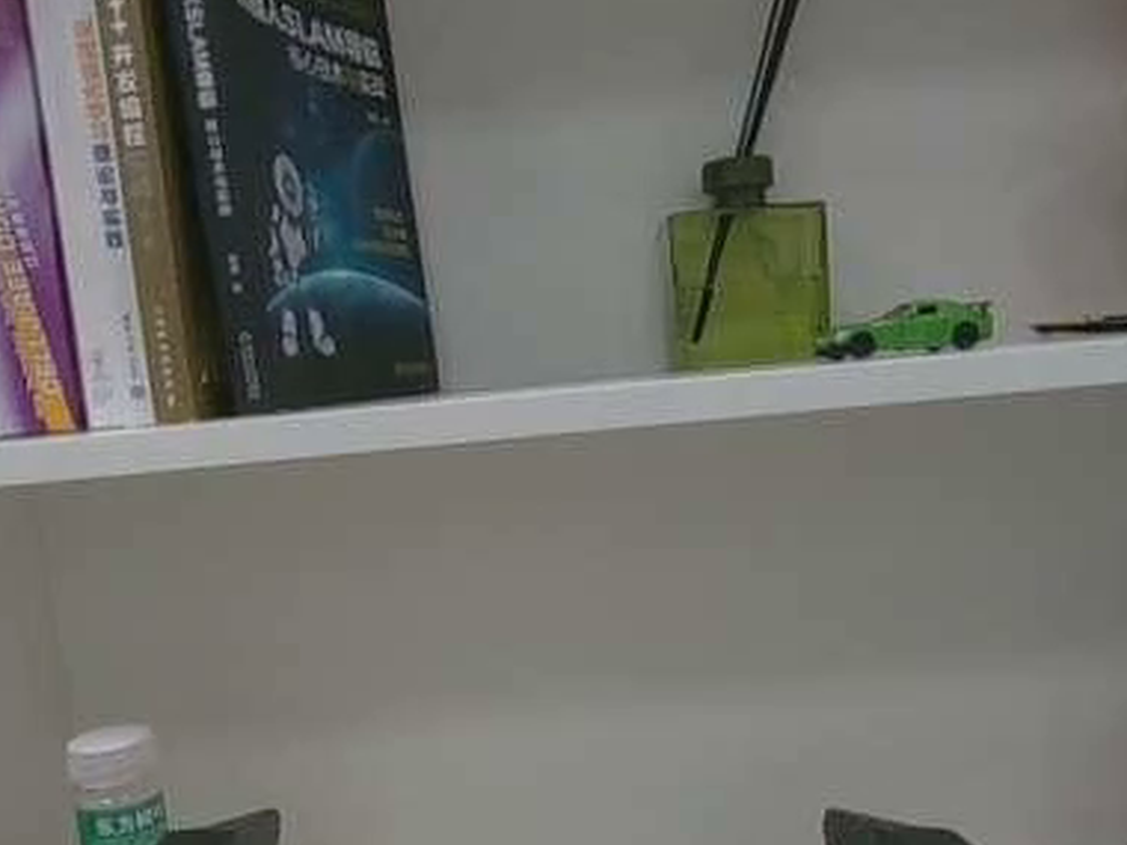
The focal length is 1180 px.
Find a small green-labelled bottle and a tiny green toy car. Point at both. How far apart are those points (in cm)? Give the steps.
Small green-labelled bottle: pixel (748, 259), depth ~ 66.4 cm
Tiny green toy car: pixel (920, 324), depth ~ 51.0 cm
Difference in the image plane ~ 8.1 cm
Depth difference = 66.4 - 51.0 = 15.4 cm
Total distance = sqrt(difference in the image plane**2 + depth difference**2) = sqrt(8.1**2 + 15.4**2) = 17.4 cm
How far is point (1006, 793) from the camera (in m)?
0.76
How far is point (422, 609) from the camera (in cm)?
73.4
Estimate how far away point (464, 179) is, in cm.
68.8
